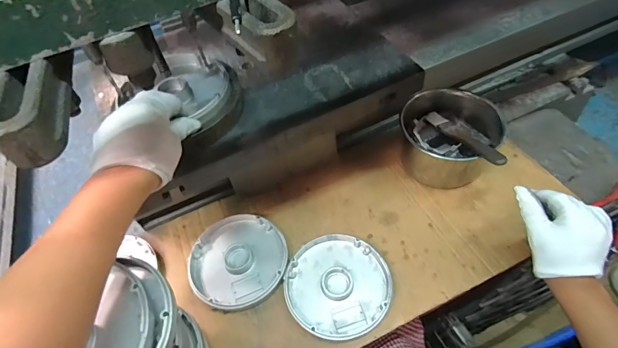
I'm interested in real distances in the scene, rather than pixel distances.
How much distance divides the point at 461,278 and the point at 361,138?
307 millimetres

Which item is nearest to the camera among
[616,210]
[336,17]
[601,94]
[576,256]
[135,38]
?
[135,38]

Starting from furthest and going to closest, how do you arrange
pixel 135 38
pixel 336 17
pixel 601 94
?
pixel 601 94, pixel 336 17, pixel 135 38

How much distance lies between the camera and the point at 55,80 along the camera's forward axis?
8.52 inches

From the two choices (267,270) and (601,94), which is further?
(601,94)

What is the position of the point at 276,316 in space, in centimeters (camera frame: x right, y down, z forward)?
(-4.3, 18.8, 47.7)

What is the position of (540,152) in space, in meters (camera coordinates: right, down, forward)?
(0.406, -0.037, 0.634)

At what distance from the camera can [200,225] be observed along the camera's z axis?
57.8 centimetres

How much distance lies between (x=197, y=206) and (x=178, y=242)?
66mm

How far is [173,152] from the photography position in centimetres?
37.3

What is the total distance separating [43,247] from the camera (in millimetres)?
249

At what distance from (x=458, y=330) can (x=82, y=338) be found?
72.1 centimetres

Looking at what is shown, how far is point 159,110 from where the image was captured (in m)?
0.360

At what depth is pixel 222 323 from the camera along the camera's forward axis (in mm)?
480

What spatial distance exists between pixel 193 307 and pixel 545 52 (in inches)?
31.72

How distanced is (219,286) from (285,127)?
0.241 meters

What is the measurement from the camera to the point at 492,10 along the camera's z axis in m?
0.680

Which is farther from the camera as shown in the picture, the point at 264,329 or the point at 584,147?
the point at 584,147

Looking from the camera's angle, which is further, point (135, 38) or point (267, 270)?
point (267, 270)

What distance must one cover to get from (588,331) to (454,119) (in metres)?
0.343

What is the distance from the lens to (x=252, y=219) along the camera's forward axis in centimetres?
55.4

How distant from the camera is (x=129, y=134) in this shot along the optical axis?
344mm

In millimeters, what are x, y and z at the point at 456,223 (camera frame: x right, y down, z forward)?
(222, 75, 543)
